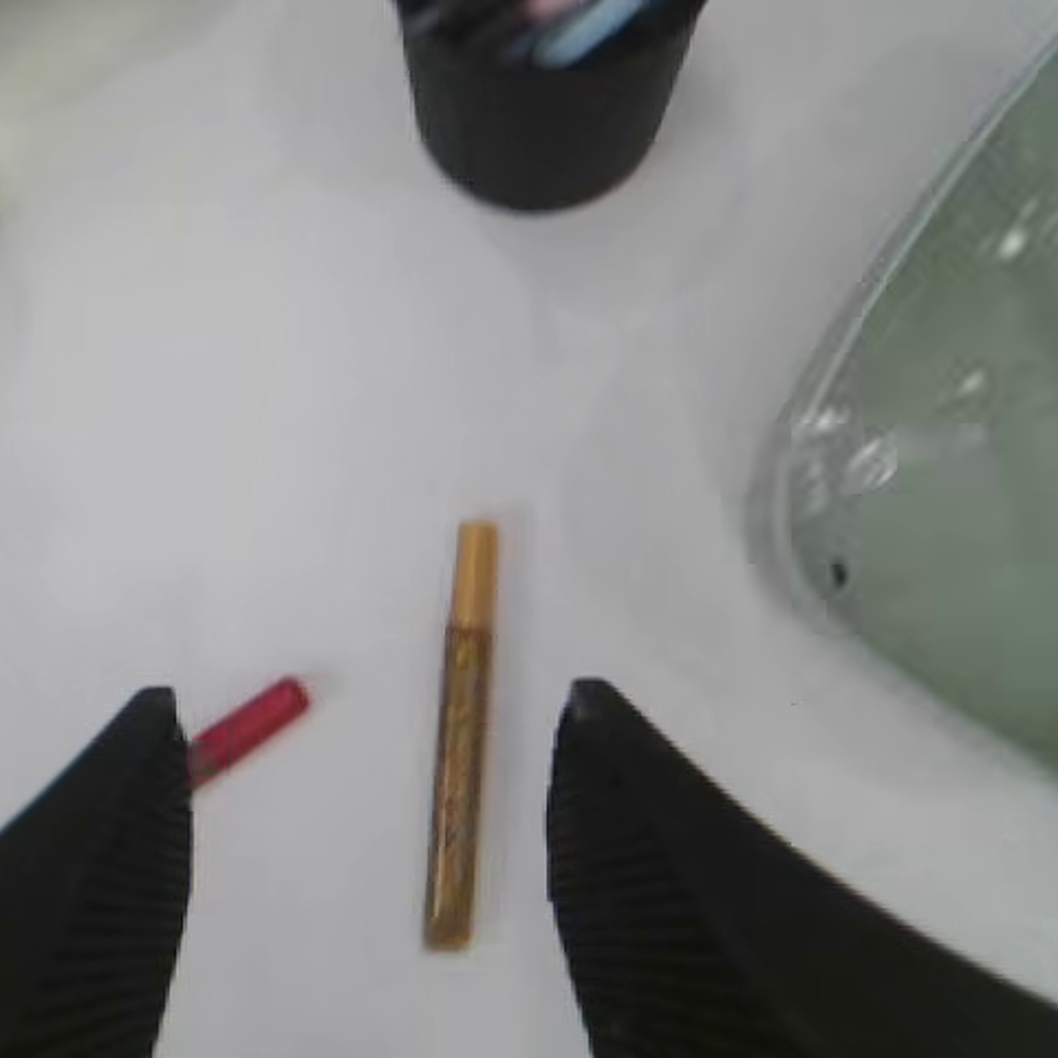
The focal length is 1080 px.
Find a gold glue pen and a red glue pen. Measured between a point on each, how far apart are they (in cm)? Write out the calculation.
Gold glue pen: pixel (457, 735), depth: about 31.7 cm
Red glue pen: pixel (247, 730), depth: about 32.8 cm
Gap in the image plane: about 6.3 cm
Depth gap = 32.8 - 31.7 = 1.1 cm
Distance = sqrt(gap in the image plane^2 + depth gap^2) = sqrt(6.3^2 + 1.1^2) = 6.4 cm
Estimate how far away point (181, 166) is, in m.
0.359
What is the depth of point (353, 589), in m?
0.338
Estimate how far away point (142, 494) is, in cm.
34.9
